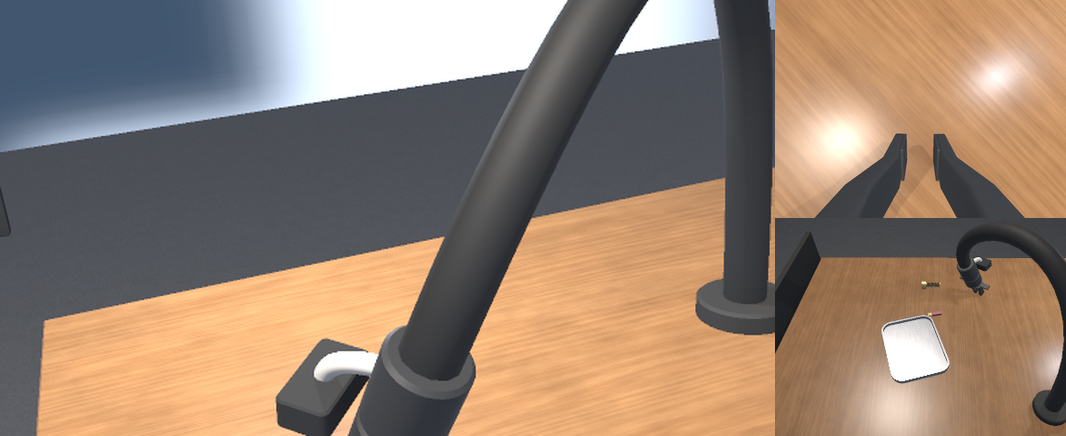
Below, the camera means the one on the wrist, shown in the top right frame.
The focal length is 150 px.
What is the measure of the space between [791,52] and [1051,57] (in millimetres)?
216

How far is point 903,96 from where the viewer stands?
113mm

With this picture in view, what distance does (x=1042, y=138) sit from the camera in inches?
4.87

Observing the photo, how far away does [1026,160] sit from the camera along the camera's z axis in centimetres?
11.8

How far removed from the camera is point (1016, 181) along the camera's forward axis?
114 mm

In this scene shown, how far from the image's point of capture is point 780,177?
0.092 meters

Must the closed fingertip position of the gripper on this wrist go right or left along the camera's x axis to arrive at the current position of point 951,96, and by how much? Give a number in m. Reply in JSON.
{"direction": "right", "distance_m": 0.025}

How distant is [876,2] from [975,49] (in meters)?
0.091

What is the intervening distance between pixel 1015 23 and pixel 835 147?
7.27 inches

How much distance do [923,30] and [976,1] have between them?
6.1 centimetres

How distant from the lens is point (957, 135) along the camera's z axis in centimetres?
11.4

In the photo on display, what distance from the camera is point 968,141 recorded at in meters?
0.114

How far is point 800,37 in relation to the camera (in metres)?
0.109

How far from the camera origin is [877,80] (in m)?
0.112

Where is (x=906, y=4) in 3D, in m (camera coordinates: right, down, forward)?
(-0.012, -0.088, 0.127)

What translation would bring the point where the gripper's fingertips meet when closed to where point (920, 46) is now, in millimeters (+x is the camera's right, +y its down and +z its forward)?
(0, -76, 22)

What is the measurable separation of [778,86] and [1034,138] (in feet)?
0.633

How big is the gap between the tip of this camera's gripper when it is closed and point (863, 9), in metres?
0.116

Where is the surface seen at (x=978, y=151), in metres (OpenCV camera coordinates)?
(0.044, 0.032, 0.114)

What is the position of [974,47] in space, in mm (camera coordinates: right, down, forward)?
(46, -53, 130)

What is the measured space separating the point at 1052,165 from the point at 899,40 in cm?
15.8
